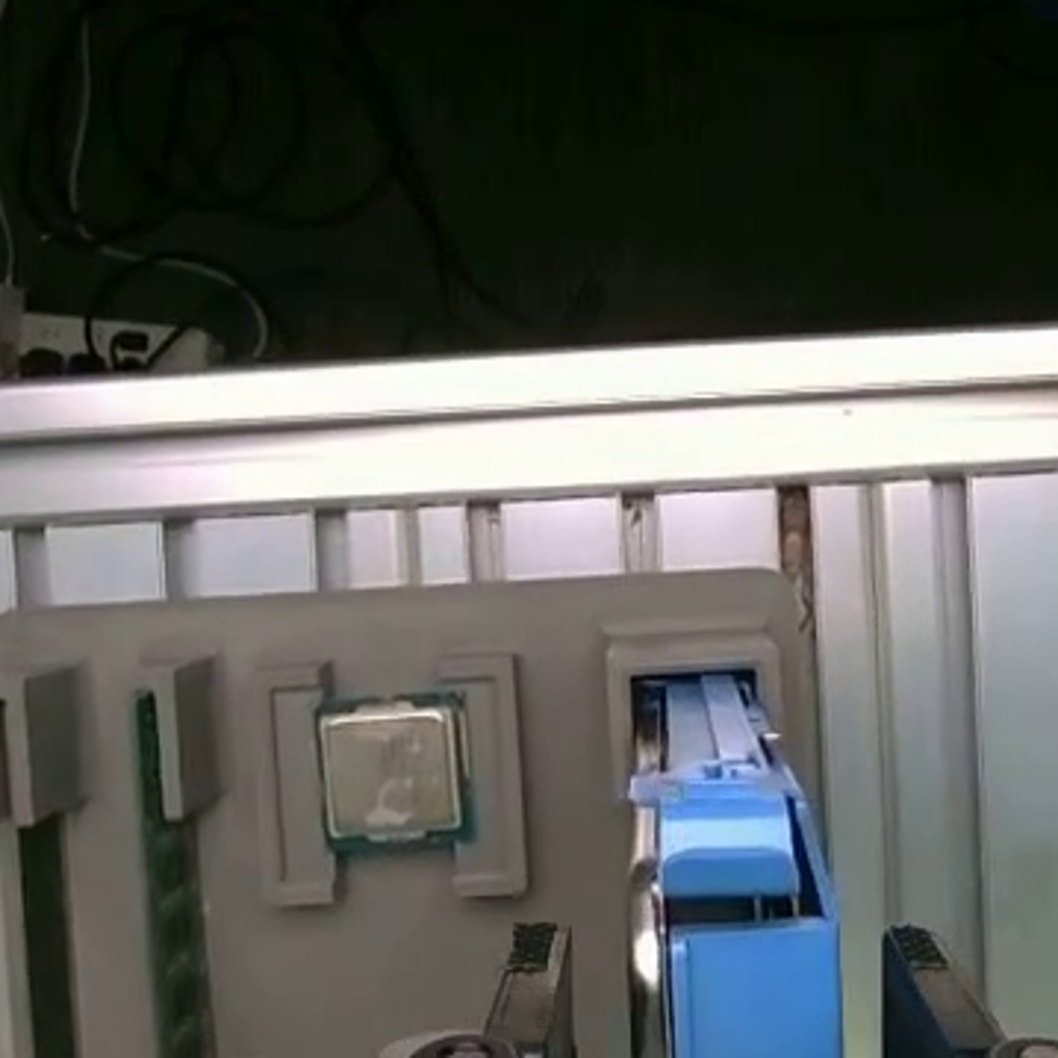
Operator: More than 63 millimetres wide: is that true of the processor chip?
Options: No | Yes
Robot: No
Operator: What distance is there between the disk at column 747, row 1015 and the grey holder at column 511, row 632?
Options: 682 millimetres | 331 millimetres | 161 millimetres
Robot: 161 millimetres
Operator: camera to the grey holder distance pls
Options: 150 millimetres | 77 millimetres | 292 millimetres | 39 millimetres
Robot: 292 millimetres
